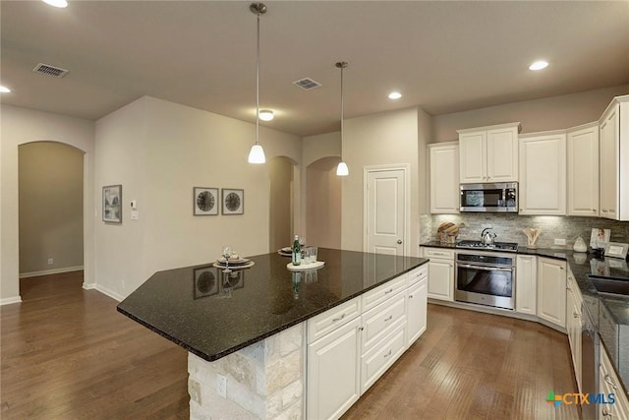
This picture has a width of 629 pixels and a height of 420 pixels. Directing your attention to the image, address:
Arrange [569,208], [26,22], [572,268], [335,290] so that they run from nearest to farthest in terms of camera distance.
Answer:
[335,290] → [26,22] → [572,268] → [569,208]

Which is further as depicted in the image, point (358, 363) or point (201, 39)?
point (201, 39)

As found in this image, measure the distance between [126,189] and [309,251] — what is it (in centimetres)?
327

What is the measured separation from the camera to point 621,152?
276cm

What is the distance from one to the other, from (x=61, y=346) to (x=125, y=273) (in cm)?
147

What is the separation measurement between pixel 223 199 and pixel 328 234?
10.6 feet

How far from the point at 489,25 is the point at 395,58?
0.84m

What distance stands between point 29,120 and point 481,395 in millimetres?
6760

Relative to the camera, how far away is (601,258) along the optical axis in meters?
3.39

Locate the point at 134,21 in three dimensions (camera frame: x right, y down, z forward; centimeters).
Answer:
(-143, -150, 245)

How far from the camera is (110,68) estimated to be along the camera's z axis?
331 centimetres

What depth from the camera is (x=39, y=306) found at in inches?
177

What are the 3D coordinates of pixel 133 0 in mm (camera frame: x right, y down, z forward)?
(-1297, -1497, 2199)

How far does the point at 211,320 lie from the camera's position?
5.14 feet

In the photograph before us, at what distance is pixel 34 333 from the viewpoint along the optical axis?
11.6 feet

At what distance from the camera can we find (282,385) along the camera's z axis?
61.4 inches

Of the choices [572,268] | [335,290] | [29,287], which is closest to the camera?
[335,290]

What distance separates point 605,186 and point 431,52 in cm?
227

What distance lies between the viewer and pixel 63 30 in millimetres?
2592

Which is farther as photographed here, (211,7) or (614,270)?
(614,270)

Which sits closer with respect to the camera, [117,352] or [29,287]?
[117,352]

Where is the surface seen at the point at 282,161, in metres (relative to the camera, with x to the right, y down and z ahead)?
(-0.82, -1.24, 7.91)

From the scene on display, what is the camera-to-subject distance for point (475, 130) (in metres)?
4.39
